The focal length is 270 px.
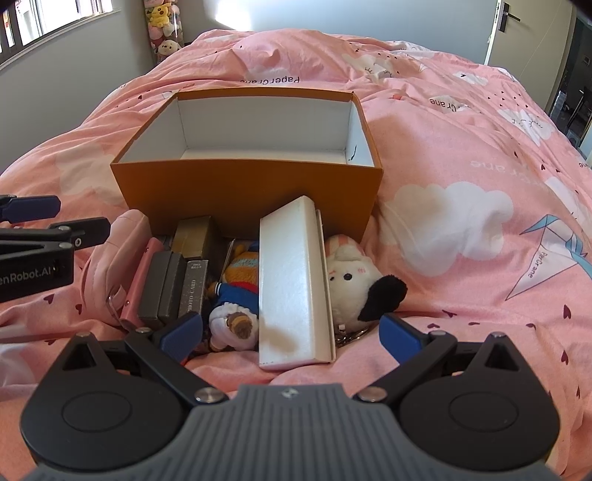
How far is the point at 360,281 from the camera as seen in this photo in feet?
0.770

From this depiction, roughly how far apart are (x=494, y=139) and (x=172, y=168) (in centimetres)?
50.0

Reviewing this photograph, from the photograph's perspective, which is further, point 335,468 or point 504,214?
point 504,214

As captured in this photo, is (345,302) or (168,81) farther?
(168,81)

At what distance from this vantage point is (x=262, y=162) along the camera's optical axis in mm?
250

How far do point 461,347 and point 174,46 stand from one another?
2345 mm

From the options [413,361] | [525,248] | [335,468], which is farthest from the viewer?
[525,248]

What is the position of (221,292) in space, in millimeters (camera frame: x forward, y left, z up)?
(251, 65, -40)

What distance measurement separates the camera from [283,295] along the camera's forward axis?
0.229 m

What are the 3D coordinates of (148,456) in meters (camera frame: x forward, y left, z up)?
(0.036, 0.027, -0.038)

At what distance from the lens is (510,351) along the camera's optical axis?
6.5 cm

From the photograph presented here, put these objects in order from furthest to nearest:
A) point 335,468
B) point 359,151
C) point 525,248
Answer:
point 359,151
point 525,248
point 335,468

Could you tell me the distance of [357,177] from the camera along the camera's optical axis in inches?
10.14

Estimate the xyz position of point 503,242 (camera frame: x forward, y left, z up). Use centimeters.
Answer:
(21.8, -21.3, 0.7)

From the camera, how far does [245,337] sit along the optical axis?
0.723 ft

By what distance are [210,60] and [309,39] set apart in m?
0.293

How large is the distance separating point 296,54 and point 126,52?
1.619 meters

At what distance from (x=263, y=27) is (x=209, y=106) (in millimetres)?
1826

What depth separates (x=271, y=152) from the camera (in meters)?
0.466

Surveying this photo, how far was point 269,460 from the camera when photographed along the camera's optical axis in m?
0.039

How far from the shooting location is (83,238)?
0.139 meters

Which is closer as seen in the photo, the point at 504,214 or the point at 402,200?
the point at 504,214

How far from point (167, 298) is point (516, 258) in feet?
1.103
